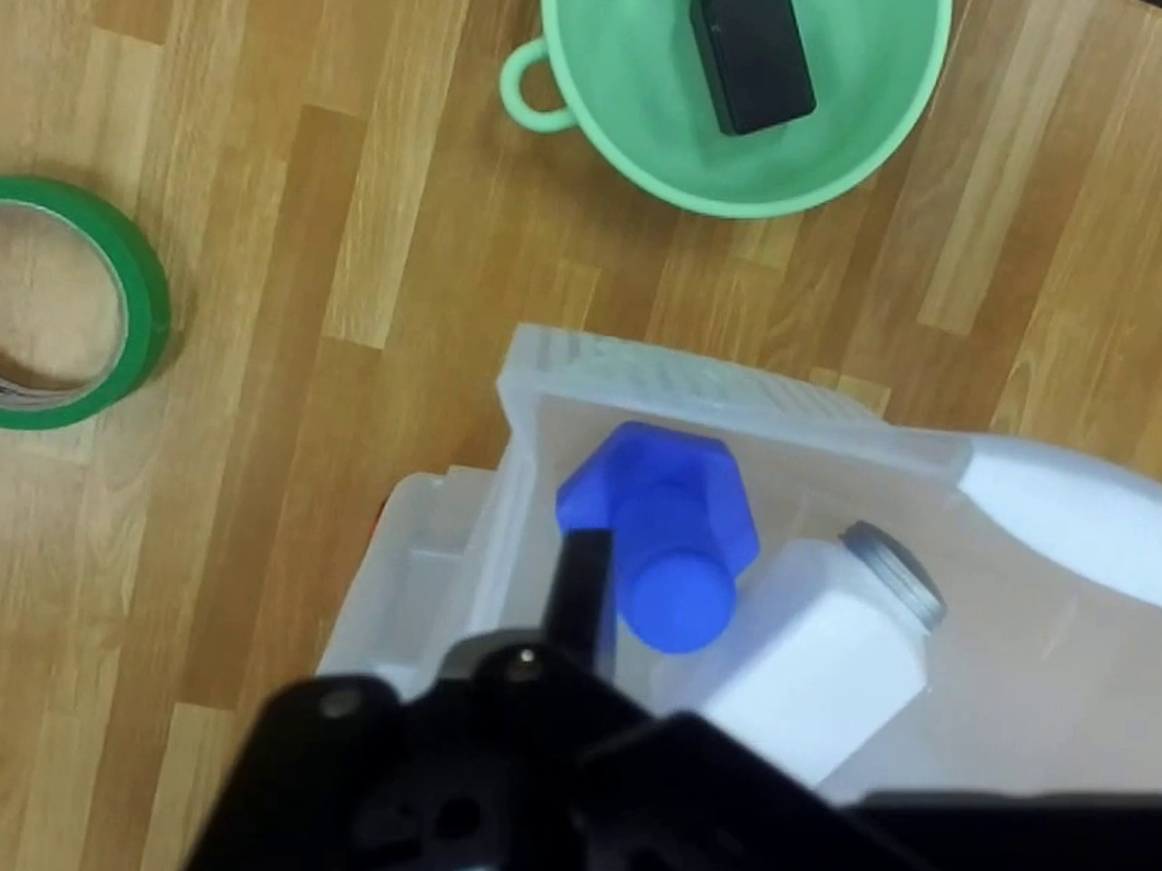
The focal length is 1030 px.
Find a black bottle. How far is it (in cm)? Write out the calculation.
Location: (756, 52)
Opposite edges: (699, 51), (798, 26)
Size in the image = √((798 − 699)² + (51 − 26)²) = 102 px
True size ≈ 4.0 cm
Distance from the camera = focal length × true size / size in the image = 1030 × 4.0 / 102 = 40.4 cm
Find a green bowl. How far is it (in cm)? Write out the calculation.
Location: (884, 72)
Opposite edges: (499, 74), (941, 74)
Size in the image = 941 − 499 = 442 px
True size ≈ 17.1 cm
Distance from the camera = focal length × true size / size in the image = 1030 × 17.1 / 442 = 39.8 cm
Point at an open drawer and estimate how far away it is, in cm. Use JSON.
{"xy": [709, 388], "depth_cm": 19.5}
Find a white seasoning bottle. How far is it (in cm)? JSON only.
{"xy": [825, 655], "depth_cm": 22.9}
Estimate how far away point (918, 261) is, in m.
0.485
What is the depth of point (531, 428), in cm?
18.0
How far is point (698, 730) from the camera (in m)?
0.097
